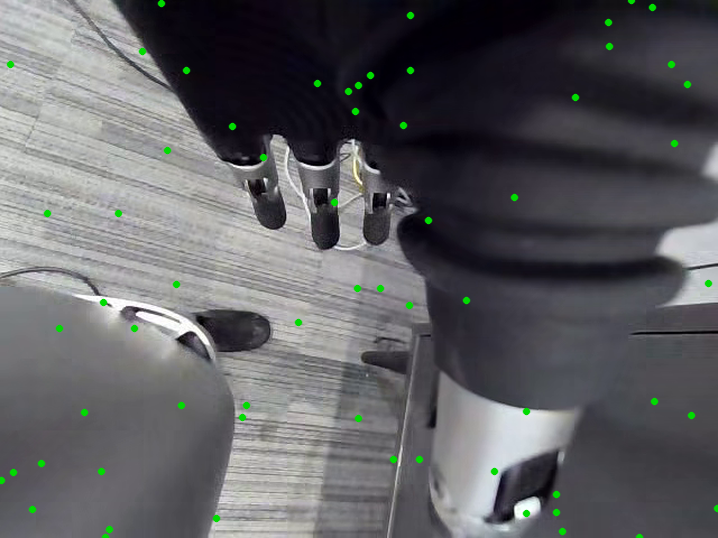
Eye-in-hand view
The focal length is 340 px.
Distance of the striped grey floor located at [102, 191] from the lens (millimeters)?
Depth: 525mm.
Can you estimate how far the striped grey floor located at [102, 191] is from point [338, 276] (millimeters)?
Roughly 395mm.
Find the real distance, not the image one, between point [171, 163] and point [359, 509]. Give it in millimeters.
About 696mm apart.
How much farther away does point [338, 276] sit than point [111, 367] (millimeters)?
Roughly 506mm farther from the camera.
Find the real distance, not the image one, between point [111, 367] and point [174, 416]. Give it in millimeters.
roughly 35mm
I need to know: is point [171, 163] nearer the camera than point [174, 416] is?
nope
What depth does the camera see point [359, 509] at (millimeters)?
Roughly 638mm from the viewpoint.
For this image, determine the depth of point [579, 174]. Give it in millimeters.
I'd estimate 42mm.
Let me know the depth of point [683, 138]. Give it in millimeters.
Approximately 39mm.
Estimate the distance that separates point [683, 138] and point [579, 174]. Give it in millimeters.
My estimate is 12mm.
